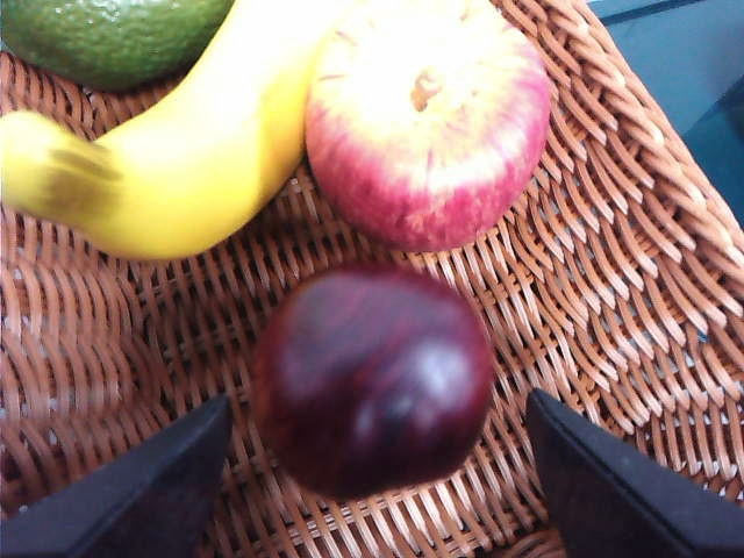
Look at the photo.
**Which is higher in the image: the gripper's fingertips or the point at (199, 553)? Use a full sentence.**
In the image, the gripper's fingertips appear higher than the point at (199, 553).

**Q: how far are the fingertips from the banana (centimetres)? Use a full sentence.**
The straight-line distance between the gripper tips and the banana is 7.5 centimeters.

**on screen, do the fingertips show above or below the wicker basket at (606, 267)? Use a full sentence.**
In the shot, the fingertips are below the wicker basket at (606, 267).

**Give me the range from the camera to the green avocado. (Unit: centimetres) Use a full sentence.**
Relative to the camera, the green avocado sits at a depth of 16.4 centimeters.

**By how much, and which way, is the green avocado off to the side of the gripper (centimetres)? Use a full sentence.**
The side-to-side move that centers the gripper on the green avocado is 8.4 centimeters to the left.

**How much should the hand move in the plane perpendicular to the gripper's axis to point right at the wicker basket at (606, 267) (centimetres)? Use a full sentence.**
The gripper is lined up with the wicker basket once it moves 6.9 centimeters to the right and 1.7 centimeters up.

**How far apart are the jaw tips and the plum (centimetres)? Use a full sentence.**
Right now, the plum is 1.5 centimeters from the gripper tips.

